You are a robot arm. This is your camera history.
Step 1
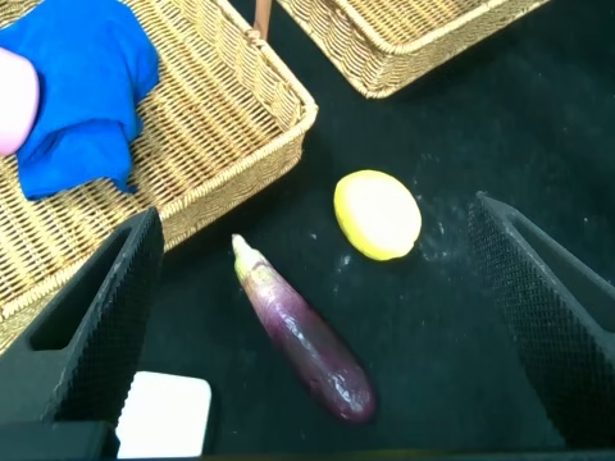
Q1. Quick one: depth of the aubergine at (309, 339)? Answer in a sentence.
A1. The aubergine at (309, 339) sits 30.4 cm from the camera.

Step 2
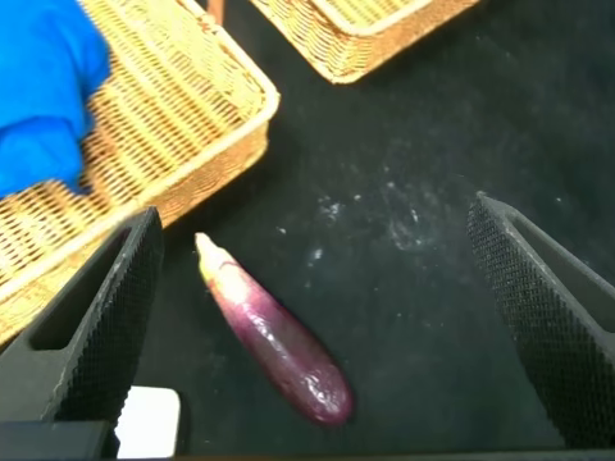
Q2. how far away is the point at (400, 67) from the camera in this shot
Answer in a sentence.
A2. In this image, the depth of the point at (400, 67) is roughly 44.8 cm.

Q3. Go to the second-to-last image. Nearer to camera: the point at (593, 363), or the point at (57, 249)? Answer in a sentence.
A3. In the depth comparison of the point at (593, 363) and the point at (57, 249), the closer one is the point at (593, 363).

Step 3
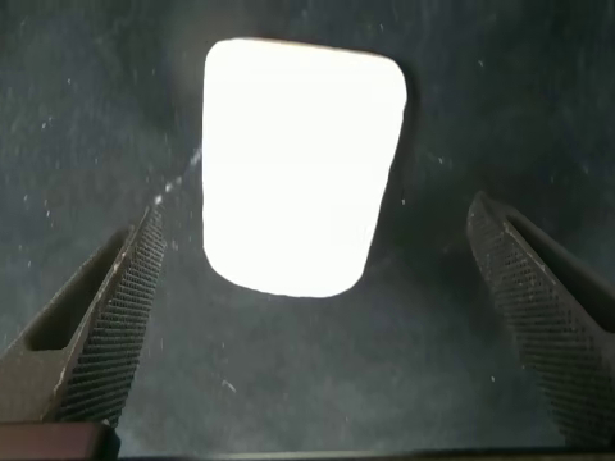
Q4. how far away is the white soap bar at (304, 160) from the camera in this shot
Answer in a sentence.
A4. The estimated depth of the white soap bar at (304, 160) from the camera is 12.7 cm.

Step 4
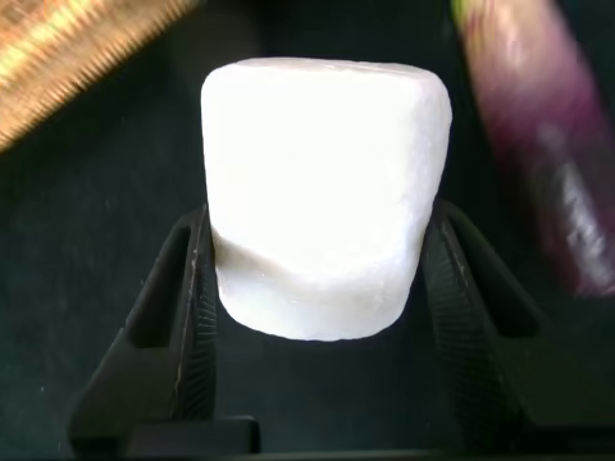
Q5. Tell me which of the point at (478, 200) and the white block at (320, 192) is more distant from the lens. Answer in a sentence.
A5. Looking at the point at (478, 200) and the white block at (320, 192), the one further back is the point at (478, 200).

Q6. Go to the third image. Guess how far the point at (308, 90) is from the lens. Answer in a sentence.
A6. The point at (308, 90) sits 11.7 cm from the camera.

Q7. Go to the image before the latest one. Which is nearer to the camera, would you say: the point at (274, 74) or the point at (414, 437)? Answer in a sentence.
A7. Between the point at (274, 74) and the point at (414, 437), the lens is nearest to the point at (274, 74).

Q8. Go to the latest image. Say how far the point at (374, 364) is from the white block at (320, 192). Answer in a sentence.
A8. As the crow flies, the point at (374, 364) to the white block at (320, 192) is 16.7 cm.

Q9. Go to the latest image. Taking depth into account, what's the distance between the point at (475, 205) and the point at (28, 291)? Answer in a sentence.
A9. The point at (475, 205) and the point at (28, 291) sit about 23.8 cm from each other.

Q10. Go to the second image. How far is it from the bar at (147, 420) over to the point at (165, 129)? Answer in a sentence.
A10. The vector from the bar at (147, 420) to the point at (165, 129) has a length of 23.4 cm.

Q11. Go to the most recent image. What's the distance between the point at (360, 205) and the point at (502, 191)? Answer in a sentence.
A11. The distance separating the point at (360, 205) and the point at (502, 191) is roughly 12.7 cm.

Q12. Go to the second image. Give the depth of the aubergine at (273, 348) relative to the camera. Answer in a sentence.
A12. The z-distance from the camera to the aubergine at (273, 348) is 28.5 cm.

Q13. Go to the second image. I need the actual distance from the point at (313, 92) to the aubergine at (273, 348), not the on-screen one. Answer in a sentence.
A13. The estimated distance from the aubergine at (273, 348) to the point at (313, 92) is 25.6 cm.

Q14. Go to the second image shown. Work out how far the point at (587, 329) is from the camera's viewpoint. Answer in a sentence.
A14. From the lens, the point at (587, 329) is about 7.8 cm away.

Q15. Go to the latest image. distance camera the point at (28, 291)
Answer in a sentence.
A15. The distance from the camera to the point at (28, 291) is 21.7 cm.

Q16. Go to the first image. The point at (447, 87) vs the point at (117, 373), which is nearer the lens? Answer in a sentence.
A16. When the point at (447, 87) and the point at (117, 373) are compared by distance to the camera, the closer is the point at (117, 373).

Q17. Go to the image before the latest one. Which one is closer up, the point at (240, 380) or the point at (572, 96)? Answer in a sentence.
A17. Out of the point at (240, 380) and the point at (572, 96), closest to the camera is the point at (572, 96).

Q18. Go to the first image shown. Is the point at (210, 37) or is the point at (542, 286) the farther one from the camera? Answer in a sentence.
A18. Between the point at (210, 37) and the point at (542, 286), the one lying at greater depth is the point at (210, 37).

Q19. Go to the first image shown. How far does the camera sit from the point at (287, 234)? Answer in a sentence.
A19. Along the camera's viewing axis, the point at (287, 234) is 36.9 cm out.

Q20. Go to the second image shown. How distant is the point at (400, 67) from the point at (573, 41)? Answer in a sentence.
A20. The Euclidean distance from the point at (573, 41) to the point at (400, 67) measures 23.8 cm.

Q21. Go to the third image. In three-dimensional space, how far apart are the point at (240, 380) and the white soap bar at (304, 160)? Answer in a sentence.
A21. The distance separating the point at (240, 380) and the white soap bar at (304, 160) is roughly 14.0 cm.

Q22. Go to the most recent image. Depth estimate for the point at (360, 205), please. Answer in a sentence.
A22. The point at (360, 205) is at a depth of 10.4 cm.

